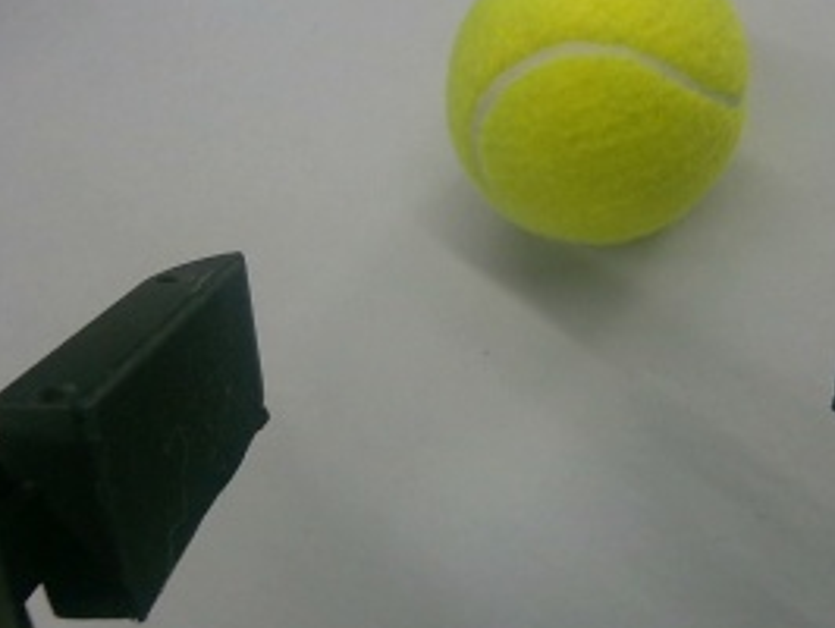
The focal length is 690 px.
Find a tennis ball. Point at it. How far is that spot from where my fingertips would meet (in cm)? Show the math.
Where the fingertips would meet: at (555, 337), depth: about 11.2 cm
Tennis ball: at (597, 83), depth: about 12.4 cm
Forward = object depth - fingertip depth = 12.4 - 11.2 = 1.2 cm
Right of the fingertips: about 0.9 cm
Down from the fingertips: about -4.6 cm
Distance = sqrt(forward^2 + right^2 + down^2) = sqrt(1.2^2 + 0.9^2 + (-4.6)^2) = 4.8 cm
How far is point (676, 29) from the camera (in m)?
0.12
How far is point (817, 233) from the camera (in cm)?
16.3
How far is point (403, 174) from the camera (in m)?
0.20
